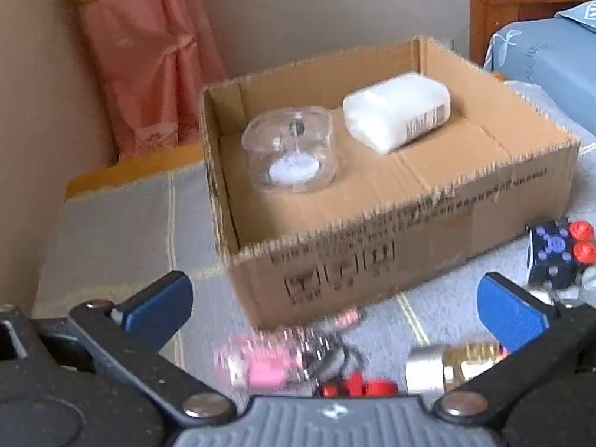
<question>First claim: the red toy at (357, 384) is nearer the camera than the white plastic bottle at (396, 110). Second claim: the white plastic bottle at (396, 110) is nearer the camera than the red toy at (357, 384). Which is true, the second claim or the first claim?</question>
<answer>the first claim</answer>
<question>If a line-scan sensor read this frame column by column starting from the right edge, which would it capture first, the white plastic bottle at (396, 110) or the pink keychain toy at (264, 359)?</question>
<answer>the white plastic bottle</answer>
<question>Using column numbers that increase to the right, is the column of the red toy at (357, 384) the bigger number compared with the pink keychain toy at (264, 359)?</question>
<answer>yes</answer>
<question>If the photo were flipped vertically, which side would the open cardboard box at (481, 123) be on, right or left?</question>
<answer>right</answer>
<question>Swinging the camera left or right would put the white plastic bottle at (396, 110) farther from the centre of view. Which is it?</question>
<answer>left</answer>
